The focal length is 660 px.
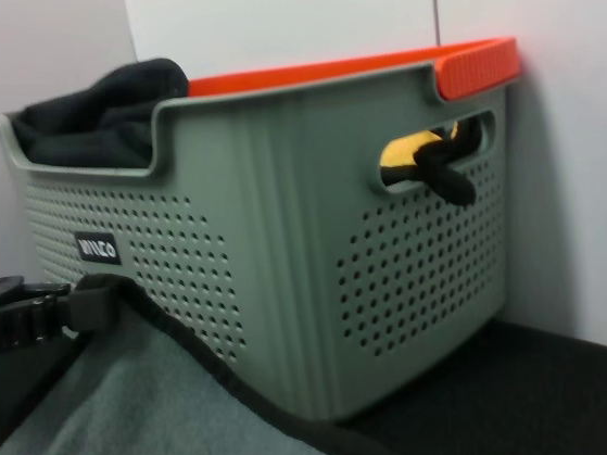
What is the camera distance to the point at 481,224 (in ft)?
1.376

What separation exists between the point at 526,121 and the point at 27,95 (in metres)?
0.494

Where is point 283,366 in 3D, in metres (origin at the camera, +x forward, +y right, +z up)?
(0.343, -0.010, -0.073)

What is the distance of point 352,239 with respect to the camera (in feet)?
1.106

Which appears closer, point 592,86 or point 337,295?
point 337,295

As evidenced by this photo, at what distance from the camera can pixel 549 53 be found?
0.413 metres

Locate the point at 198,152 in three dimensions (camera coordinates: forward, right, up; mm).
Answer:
(321, -51, 37)

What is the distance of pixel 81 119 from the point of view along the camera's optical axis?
47.3 centimetres

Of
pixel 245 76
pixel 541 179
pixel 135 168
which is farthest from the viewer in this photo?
pixel 245 76

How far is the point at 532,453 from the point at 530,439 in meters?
0.012

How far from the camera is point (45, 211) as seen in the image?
46.6 cm

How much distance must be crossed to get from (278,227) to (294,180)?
2.5cm

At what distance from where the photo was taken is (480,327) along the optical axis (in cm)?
44.3

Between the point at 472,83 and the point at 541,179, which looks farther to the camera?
the point at 541,179

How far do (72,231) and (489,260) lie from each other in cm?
27.8

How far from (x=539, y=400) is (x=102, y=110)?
1.133 ft

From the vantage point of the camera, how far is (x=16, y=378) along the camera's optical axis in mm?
486

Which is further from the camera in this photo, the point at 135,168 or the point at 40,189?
the point at 40,189

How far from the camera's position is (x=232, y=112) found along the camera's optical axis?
0.299 m

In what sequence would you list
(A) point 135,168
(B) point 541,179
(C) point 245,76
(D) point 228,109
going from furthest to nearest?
(C) point 245,76 > (B) point 541,179 > (A) point 135,168 > (D) point 228,109

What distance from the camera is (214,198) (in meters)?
0.327

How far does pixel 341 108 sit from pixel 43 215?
262 millimetres

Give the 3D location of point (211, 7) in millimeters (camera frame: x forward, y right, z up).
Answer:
(638, -89, 212)
